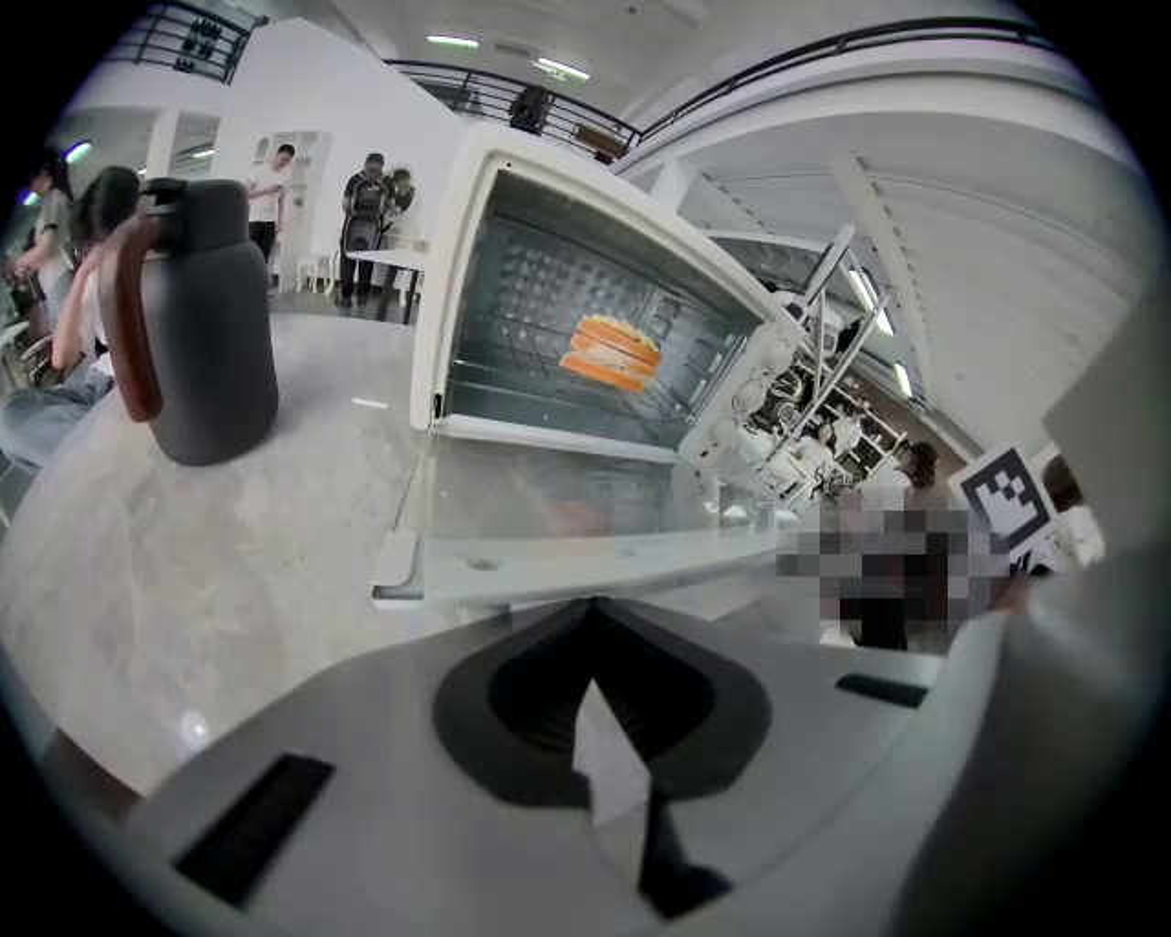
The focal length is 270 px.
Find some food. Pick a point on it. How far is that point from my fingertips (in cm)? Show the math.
Where the fingertips would meet: pixel (606, 591), depth ≈ 11.0 cm
Food: pixel (612, 352), depth ≈ 30.1 cm
Forward = object depth - fingertip depth = 30.1 - 11.0 = 19.1 cm
Right of the fingertips ≈ 2.0 cm
Down from the fingertips ≈ -18.2 cm
Straight-line distance = √(forward² + right² + down²) = √(19.1² + 2.0² + (-18.2)²) = 26.5 cm
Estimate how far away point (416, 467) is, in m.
0.228
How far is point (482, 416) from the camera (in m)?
0.290
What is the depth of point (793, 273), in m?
1.293
